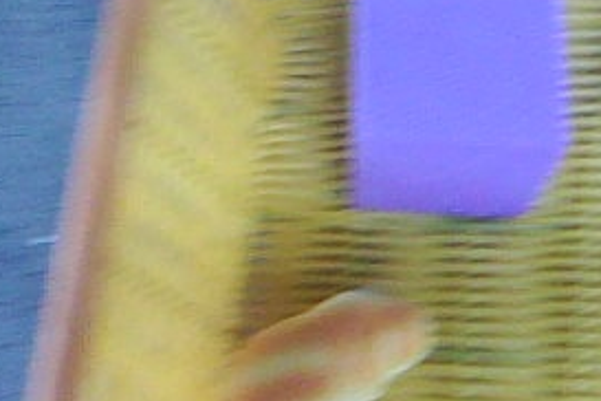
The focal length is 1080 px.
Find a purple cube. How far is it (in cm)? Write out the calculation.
Location: (463, 131)
Edges: (350, 85), (566, 91)
Span in pixels = √((566 − 350)² + (91 − 85)²) = 216 px
Real span ≈ 6.2 cm
Distance from the camera = focal length × real span / span in pixels = 1080 × 6.2 / 216 = 31.0 cm
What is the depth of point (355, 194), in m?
0.35
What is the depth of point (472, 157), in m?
0.32
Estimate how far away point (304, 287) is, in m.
0.35
